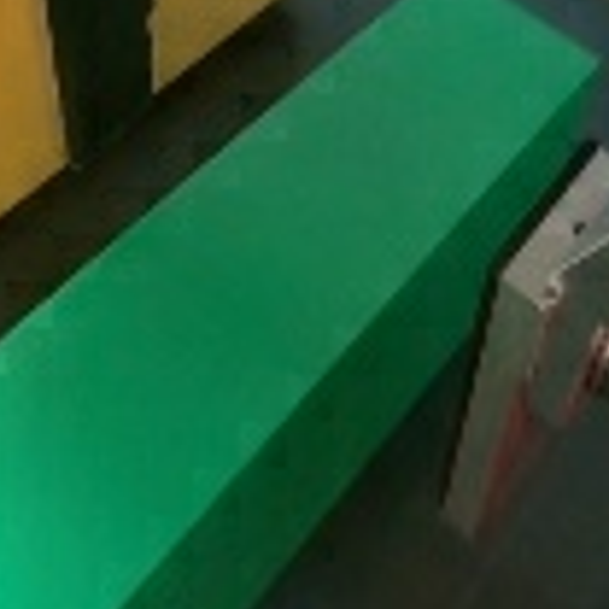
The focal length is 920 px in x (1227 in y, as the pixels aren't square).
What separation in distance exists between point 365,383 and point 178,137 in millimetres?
88

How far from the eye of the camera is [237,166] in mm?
159

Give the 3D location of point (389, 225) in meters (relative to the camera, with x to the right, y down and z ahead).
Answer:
(0.014, -0.009, 0.157)

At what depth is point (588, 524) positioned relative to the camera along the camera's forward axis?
0.175 meters

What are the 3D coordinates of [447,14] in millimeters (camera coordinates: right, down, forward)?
(28, -43, 195)

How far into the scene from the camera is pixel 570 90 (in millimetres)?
186

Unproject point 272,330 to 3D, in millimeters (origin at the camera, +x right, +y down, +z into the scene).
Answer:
(-5, 3, 140)

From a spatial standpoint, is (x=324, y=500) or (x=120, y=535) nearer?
(x=120, y=535)

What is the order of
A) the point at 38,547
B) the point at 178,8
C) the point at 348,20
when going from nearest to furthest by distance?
the point at 38,547 → the point at 178,8 → the point at 348,20

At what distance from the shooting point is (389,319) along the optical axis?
0.151m

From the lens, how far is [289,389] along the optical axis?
0.439 ft

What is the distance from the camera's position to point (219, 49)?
0.243 meters

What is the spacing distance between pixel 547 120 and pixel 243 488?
8.7cm

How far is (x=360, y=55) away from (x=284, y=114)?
22mm

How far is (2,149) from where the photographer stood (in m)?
0.188

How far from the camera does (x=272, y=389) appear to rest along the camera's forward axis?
0.437 feet

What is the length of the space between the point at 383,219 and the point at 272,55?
3.84 inches

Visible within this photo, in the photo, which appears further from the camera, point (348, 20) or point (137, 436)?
point (348, 20)

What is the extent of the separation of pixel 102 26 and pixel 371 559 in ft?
0.270

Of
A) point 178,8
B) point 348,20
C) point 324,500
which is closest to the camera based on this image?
point 324,500

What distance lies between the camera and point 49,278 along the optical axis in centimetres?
19.0

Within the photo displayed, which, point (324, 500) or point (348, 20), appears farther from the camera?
point (348, 20)
